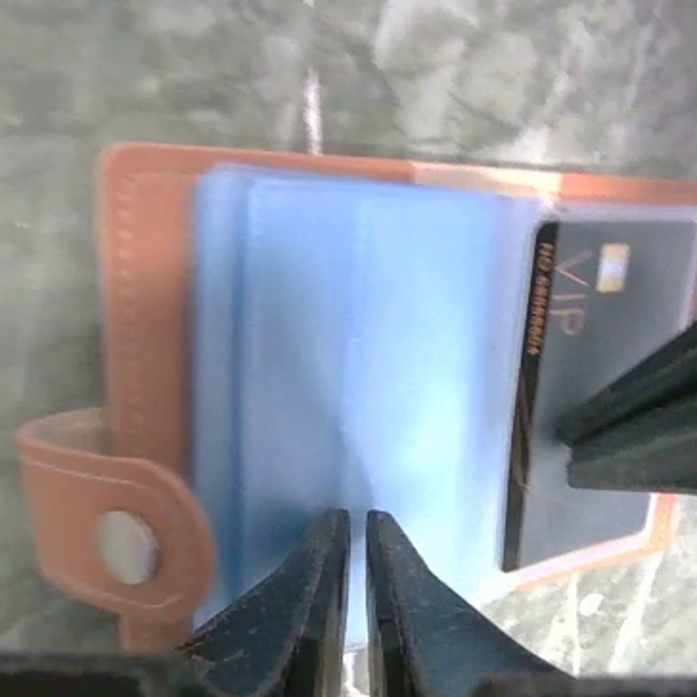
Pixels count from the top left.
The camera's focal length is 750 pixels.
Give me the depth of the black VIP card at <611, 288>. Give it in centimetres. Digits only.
17.7
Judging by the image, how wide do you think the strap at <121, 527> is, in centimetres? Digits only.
3.8
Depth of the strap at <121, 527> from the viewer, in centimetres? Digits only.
11.2
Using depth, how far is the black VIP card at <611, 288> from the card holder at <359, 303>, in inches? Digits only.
2.9
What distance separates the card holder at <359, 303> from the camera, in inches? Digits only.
5.4
